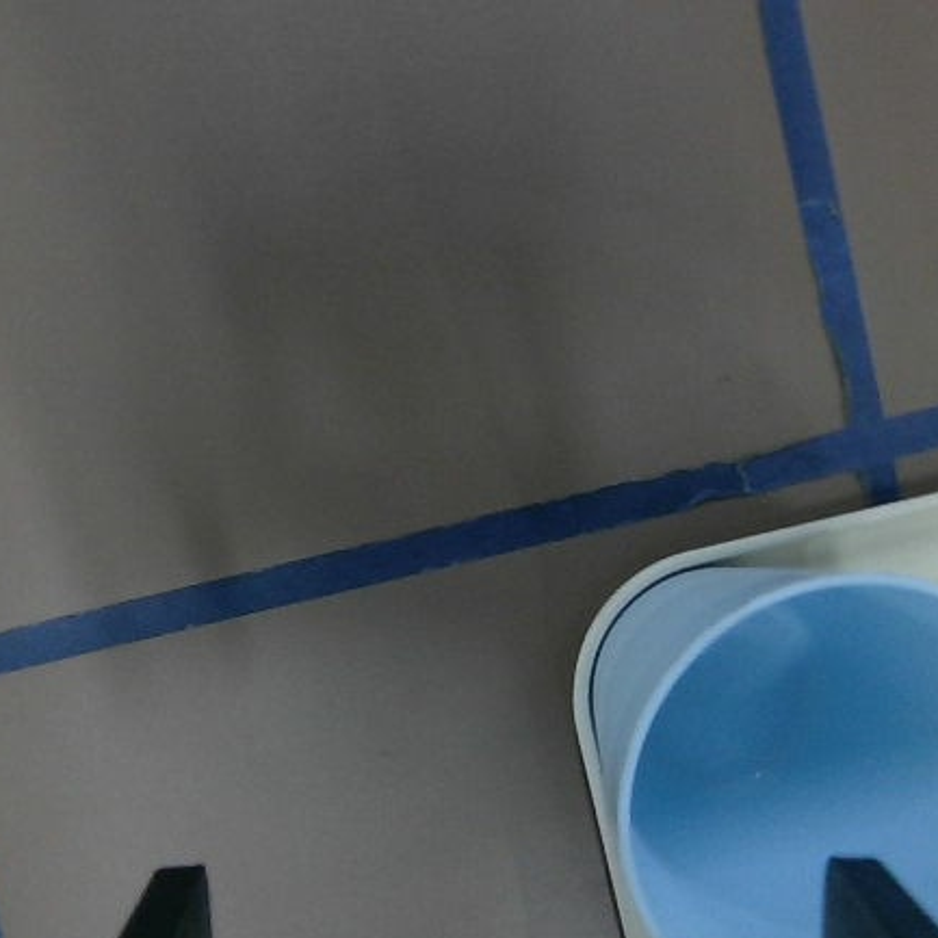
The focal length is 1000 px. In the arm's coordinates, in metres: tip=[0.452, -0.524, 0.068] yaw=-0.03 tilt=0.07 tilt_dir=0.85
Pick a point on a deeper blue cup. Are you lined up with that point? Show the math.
Deeper blue cup: pixel (796, 720)
Spot straight below the gripper: (475, 752)
Error right in the picture ≈ 0.074 m
Error up in the picture ≈ 0.006 m
Picture right, in the arm's axes = (cos(yaw), sin(yaw)) = (cos(-0.03), sin(-0.03)) = (1.000, -0.030)
Picture up, in the arm's axes = (-sin(yaw), cos(yaw)) = (0.030, 1.000)
Move = error right × picture right + error up × picture up = 0.074 × (1.000, -0.030) + 0.006 × (0.030, 1.000) = (0.074, 0.004) m
New position = tip + move = (0.452, -0.524) + (0.074, 0.004) = (0.526, -0.520) m
Distance to move = √(0.074² + 0.004²) = 0.074 m
Lined up (within 0.02 m)? 0.074 ≥ 0.02, so no
